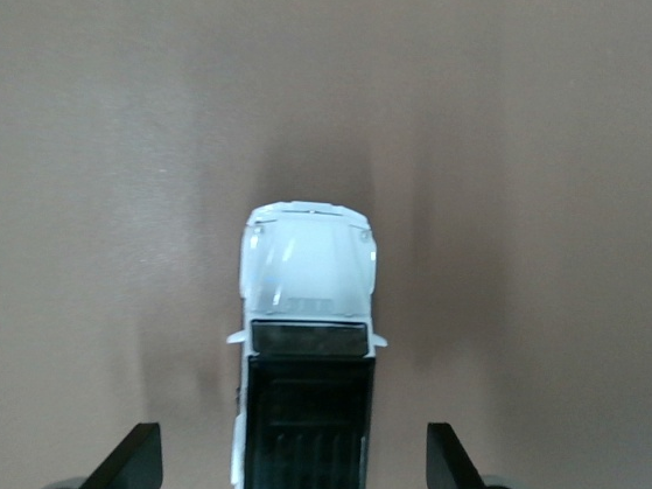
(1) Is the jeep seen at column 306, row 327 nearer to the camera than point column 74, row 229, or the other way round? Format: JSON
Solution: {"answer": "jeep seen at column 306, row 327"}
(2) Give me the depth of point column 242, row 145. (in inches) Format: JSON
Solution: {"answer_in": 7.4}
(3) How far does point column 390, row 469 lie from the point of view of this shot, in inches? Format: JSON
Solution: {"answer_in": 8.0}
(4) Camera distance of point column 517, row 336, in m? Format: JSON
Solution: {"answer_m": 0.207}
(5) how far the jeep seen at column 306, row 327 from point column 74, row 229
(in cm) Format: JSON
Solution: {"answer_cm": 10.3}
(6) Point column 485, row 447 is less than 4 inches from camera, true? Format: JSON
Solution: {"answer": false}
